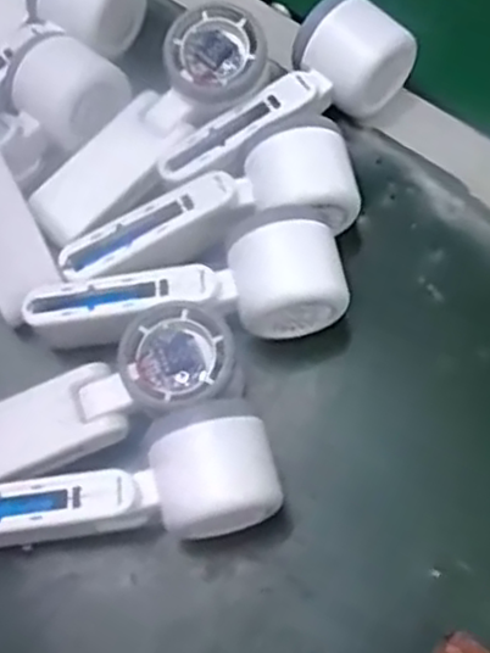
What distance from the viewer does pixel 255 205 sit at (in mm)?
447

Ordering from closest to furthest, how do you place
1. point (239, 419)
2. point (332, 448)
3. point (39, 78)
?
point (239, 419) < point (332, 448) < point (39, 78)

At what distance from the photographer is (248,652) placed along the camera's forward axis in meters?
0.391

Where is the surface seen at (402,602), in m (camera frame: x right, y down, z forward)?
(0.077, 0.134, 0.399)

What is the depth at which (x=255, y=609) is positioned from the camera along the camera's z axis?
0.399 m

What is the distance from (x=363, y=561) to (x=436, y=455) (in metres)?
0.067

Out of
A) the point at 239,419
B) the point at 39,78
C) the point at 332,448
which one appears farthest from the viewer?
the point at 39,78

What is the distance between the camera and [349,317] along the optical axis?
1.504 ft

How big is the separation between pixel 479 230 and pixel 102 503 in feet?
0.840

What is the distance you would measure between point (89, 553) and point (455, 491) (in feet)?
0.616

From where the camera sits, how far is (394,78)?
19.39 inches

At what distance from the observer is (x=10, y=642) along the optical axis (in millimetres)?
405

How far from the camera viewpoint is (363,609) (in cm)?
39.8

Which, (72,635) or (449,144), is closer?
(72,635)

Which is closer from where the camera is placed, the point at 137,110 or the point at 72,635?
the point at 72,635

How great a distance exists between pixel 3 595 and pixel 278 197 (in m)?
0.247

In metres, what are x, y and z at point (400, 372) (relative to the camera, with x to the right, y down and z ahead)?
(0.084, 0.025, 0.445)

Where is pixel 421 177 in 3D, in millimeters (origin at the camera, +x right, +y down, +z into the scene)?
(104, -88, 487)

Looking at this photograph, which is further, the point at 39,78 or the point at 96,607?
the point at 39,78

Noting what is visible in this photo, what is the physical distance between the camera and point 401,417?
1.424 feet

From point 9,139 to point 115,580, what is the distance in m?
0.250

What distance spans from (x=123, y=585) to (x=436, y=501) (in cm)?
16.4

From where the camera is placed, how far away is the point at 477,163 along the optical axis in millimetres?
478
